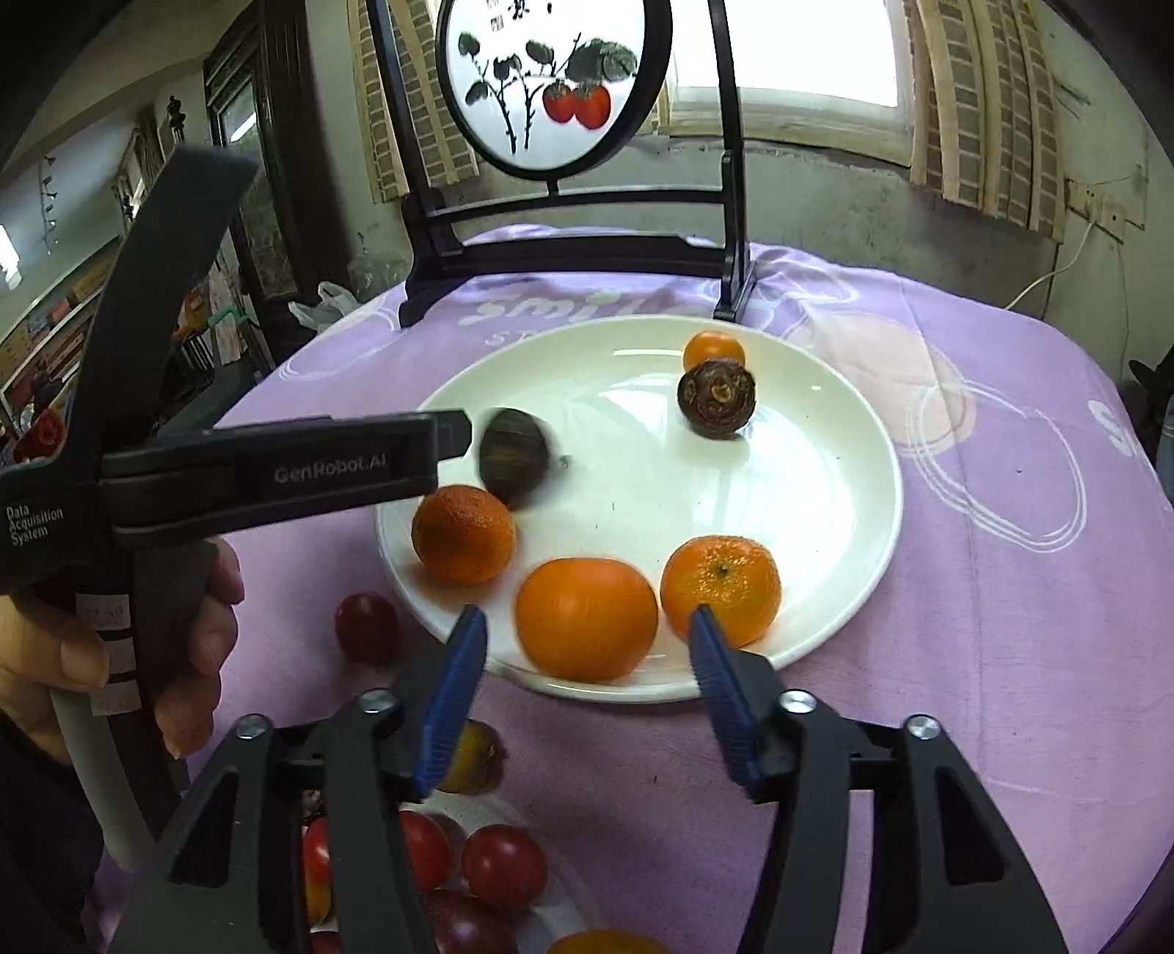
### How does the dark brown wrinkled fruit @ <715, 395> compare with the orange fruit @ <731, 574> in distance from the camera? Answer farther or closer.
farther

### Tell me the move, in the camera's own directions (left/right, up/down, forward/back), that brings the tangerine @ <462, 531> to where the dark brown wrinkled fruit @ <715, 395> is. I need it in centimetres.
11.5 centimeters to the right; 6.7 centimeters up; 5.5 centimeters forward

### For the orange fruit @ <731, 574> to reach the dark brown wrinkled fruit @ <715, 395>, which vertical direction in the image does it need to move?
up

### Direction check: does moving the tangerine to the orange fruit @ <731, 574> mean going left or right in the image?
right

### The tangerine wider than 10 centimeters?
no

